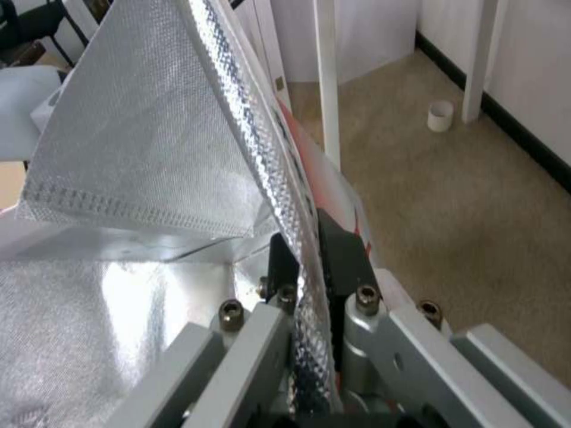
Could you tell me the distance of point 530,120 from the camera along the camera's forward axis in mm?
886

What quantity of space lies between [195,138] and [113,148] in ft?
0.13

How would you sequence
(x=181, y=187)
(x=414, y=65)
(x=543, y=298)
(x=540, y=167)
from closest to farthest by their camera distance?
(x=181, y=187)
(x=543, y=298)
(x=540, y=167)
(x=414, y=65)

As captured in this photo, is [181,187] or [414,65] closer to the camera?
[181,187]

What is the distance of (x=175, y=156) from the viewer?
0.526 feet

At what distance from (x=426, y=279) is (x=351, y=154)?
0.47 meters

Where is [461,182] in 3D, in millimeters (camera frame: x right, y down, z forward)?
(565, -80, 924)

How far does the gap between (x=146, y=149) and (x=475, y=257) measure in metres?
0.88

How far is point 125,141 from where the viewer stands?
0.14 meters

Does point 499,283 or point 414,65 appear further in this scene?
point 414,65

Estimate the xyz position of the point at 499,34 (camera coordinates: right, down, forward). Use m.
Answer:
(0.680, -0.431, 0.906)

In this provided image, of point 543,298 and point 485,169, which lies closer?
point 543,298

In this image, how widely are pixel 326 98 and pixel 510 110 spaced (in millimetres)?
627

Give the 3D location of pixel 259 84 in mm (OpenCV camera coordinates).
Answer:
(-9, -34, 101)

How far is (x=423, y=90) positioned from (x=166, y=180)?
126.5 cm

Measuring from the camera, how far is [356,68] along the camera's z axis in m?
1.34

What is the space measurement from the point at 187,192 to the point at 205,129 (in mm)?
37

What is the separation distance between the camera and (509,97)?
36.88 inches

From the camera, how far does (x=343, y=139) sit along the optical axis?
1.17 metres

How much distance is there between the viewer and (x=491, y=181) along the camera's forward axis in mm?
895

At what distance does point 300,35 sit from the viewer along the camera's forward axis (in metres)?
1.30

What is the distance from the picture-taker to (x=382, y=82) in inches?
50.62

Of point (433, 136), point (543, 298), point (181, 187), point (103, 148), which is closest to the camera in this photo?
point (103, 148)
